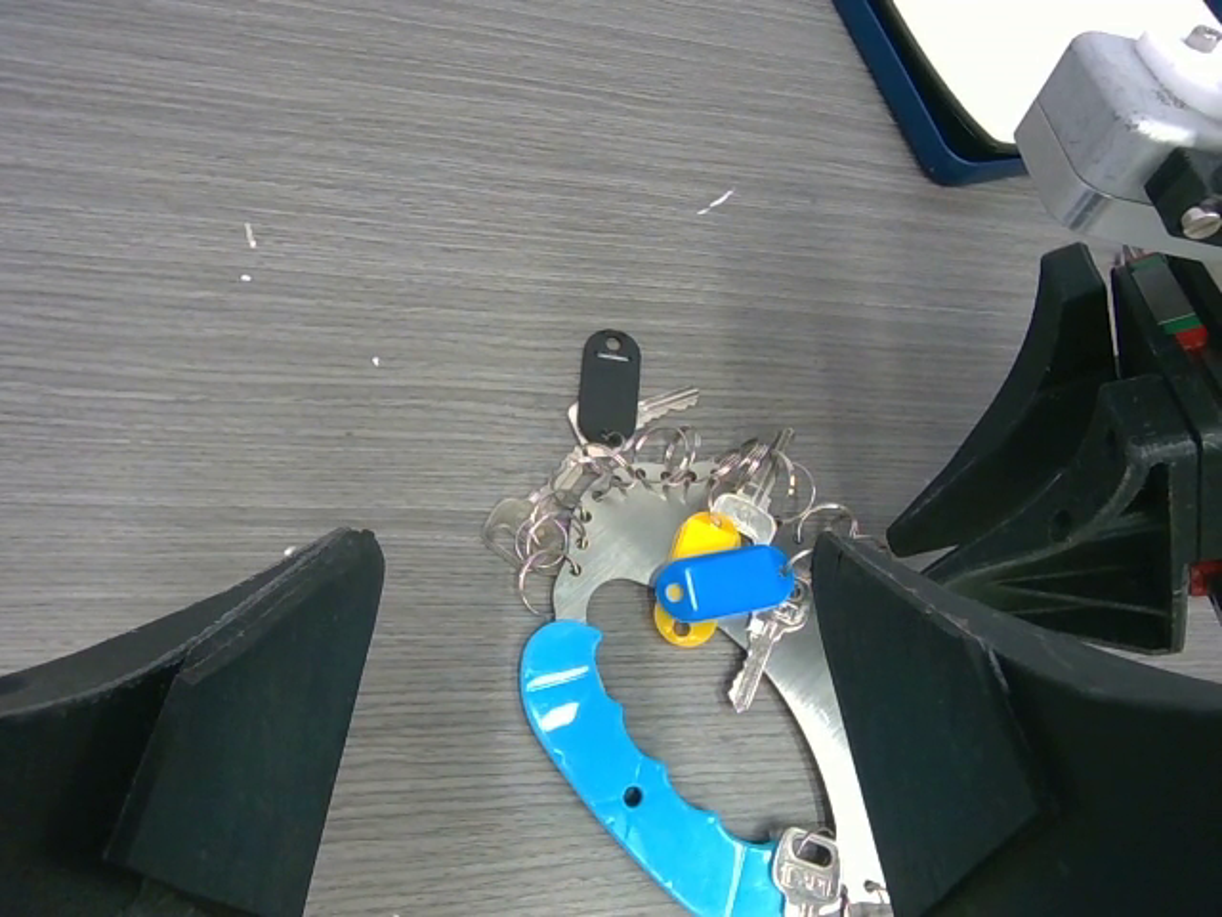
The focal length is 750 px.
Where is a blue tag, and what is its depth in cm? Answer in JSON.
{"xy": [739, 581], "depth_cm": 25.5}
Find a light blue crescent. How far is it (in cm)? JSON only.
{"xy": [718, 874], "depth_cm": 22.9}
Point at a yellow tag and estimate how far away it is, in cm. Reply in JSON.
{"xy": [707, 533], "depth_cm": 26.4}
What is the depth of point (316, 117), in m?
0.293
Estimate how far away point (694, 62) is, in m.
0.345
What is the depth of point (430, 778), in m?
0.228
